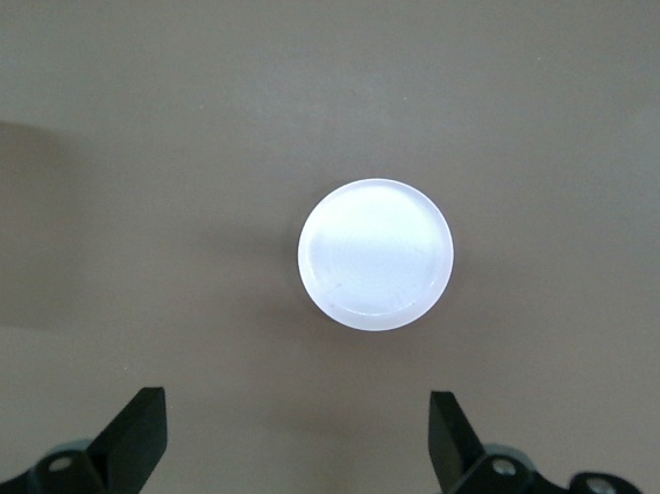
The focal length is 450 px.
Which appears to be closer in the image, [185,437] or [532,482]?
[532,482]

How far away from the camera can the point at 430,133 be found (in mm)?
525

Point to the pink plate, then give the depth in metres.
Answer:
(375,255), 0.544 metres

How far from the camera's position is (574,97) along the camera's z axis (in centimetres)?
51.4

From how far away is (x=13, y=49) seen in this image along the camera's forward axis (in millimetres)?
523

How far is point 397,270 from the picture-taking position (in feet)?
1.80

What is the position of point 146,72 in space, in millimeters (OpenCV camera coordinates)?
(-216, -206, 523)

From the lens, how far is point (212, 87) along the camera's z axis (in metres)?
0.52

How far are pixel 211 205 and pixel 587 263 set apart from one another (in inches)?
18.21

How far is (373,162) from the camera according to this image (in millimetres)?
533

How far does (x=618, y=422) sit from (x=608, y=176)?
0.32 m

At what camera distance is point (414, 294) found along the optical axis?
551 mm

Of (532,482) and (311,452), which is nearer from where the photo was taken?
(532,482)

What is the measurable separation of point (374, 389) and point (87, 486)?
1.658ft

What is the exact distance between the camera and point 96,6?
0.51m

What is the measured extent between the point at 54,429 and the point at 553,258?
0.68 meters

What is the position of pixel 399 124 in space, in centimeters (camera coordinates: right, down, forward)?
(8.2, -14.4, 52.5)
